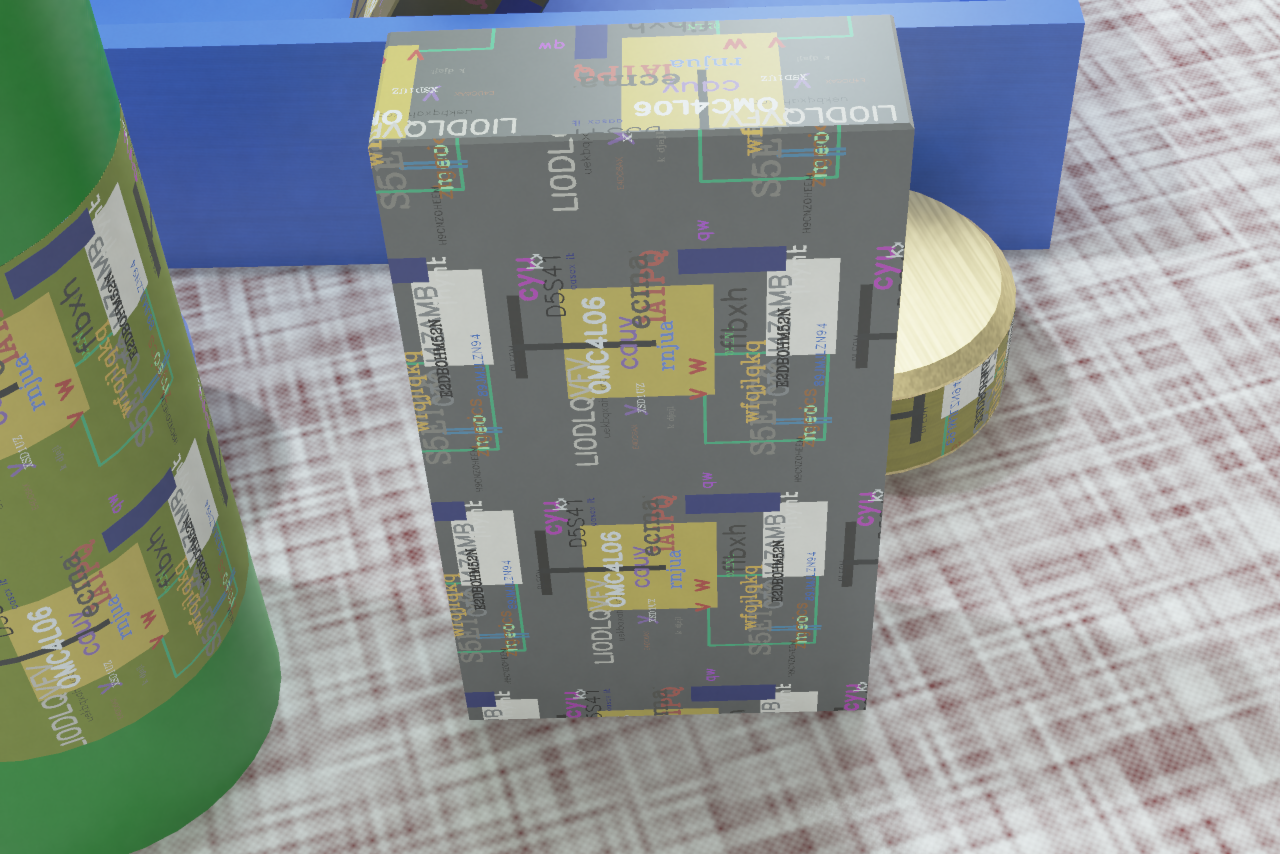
As for the point at <703, 226> and the point at <323, 316>, the farther away is the point at <323, 316>.
The range from the camera to the box at pixel <651, 351> is 0.329 metres.
Comparing the point at <512, 445> and the point at <1149, 681>, the more distant object is the point at <1149, 681>.
Straight-line distance, the point at <323, 316> to the box at pixel <651, 351>: 0.203 metres.
Looking at the point at <1035, 86> and the point at <547, 358>, the camera sits closer to the point at <547, 358>.
The photo places the point at <702, 575> at a depth of 0.374 metres.
Measured in 3D, the distance from the point at <1149, 681> to the point at <1035, 86> is 0.163 metres.
